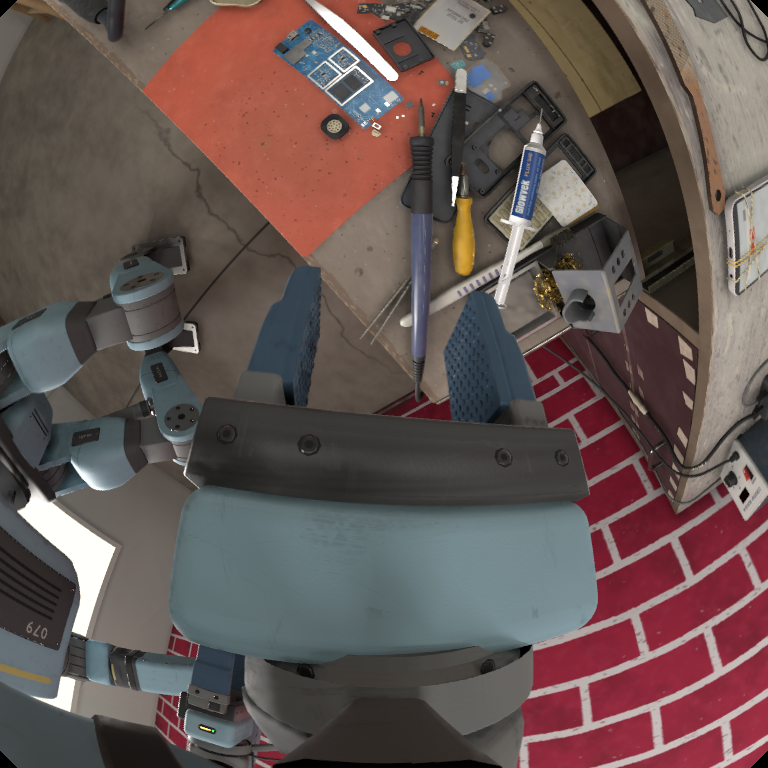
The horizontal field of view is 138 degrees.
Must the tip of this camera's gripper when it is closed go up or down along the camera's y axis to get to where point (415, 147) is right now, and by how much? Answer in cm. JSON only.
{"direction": "up", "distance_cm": 12.9}

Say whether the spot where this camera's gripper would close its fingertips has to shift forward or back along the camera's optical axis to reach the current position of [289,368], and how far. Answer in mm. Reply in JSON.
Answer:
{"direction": "back", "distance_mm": 47}

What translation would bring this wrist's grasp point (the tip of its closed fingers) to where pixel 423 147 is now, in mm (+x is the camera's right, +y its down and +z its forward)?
(24, -128, 43)

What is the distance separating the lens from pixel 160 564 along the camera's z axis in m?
1.242

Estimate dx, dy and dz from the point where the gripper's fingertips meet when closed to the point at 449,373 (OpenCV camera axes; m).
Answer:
(0.026, 0.024, 0.006)

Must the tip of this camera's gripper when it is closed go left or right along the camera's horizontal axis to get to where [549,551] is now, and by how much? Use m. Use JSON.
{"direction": "right", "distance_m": 0.033}

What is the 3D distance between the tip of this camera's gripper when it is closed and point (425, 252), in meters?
0.116

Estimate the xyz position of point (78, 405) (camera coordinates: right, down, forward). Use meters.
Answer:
(-1.734, 0.122, 1.225)

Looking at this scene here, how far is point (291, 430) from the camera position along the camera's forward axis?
64 millimetres

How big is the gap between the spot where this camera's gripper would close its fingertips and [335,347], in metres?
0.952

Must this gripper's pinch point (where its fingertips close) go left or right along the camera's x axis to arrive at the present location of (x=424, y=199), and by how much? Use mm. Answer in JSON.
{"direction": "right", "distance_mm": 25}

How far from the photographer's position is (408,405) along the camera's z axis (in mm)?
1132

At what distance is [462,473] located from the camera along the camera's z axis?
0.213ft

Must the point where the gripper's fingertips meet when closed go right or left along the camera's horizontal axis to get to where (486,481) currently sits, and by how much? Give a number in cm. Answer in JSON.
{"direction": "right", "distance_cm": 2.0}

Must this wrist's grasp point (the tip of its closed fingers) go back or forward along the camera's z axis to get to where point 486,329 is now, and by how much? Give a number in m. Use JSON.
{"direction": "back", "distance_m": 0.024}

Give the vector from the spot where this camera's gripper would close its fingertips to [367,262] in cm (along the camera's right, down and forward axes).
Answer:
(-1.6, -6.9, 11.7)

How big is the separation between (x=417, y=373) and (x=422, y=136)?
19.7 cm

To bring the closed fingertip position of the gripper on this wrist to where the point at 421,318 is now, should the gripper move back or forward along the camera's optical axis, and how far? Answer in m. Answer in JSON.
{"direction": "forward", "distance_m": 0.125}
